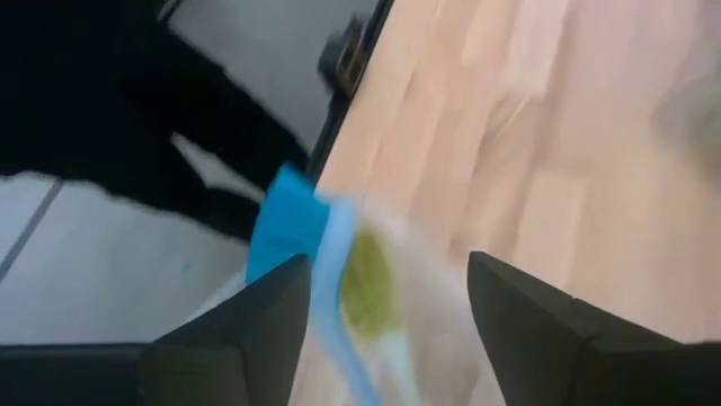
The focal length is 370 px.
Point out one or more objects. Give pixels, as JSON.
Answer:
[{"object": "blue brush", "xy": [287, 220]}]

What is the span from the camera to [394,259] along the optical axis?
332 mm

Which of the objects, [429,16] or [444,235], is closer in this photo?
[444,235]

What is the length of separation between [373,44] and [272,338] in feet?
1.409

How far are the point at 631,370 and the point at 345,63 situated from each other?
1.234 feet

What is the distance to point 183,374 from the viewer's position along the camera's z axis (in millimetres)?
41

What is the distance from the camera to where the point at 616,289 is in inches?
10.77

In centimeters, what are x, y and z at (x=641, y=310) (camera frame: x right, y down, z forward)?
(20.8, 7.7, 26.4)

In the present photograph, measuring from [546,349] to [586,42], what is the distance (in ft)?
1.293

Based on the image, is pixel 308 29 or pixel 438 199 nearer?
pixel 438 199

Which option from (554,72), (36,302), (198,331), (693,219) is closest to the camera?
(198,331)

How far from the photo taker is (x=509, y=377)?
0.082 m

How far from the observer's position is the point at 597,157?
1.030 ft

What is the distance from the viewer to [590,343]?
0.191 ft

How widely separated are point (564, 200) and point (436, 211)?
4.25 inches

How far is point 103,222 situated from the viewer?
5.367 ft

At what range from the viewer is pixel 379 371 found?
0.300 m

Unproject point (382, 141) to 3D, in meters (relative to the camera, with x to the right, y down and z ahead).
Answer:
(0.026, -0.067, 0.383)
